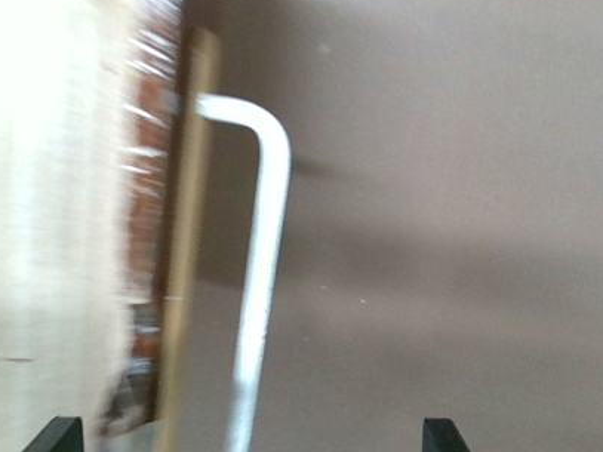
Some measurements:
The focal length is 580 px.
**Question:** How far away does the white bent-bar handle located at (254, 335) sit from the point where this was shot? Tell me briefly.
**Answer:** Approximately 21.3 cm.

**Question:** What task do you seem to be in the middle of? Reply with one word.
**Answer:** Opening

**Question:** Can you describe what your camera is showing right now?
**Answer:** A blurry close-up shows a pale, bent metal bar like a handle in front of a plain brownish-grey surface, with a wooden strip and a bright pale panel on the left and two dark gripper tips at the bottom edge.

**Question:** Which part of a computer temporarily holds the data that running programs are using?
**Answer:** RAM (main memory)

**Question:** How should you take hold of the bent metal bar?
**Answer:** Close the gripper around its straight section

